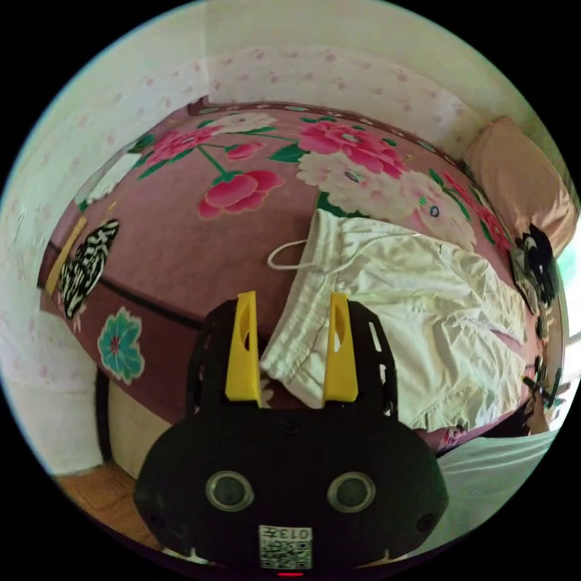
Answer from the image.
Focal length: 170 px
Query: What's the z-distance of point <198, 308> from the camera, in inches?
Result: 11.4
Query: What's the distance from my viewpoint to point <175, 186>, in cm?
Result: 42.4
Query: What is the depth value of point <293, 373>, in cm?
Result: 24.3
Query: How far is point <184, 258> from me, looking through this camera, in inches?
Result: 12.9
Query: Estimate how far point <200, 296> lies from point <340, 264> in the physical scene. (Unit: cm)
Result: 27.1
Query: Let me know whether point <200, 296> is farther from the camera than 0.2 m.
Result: Yes.
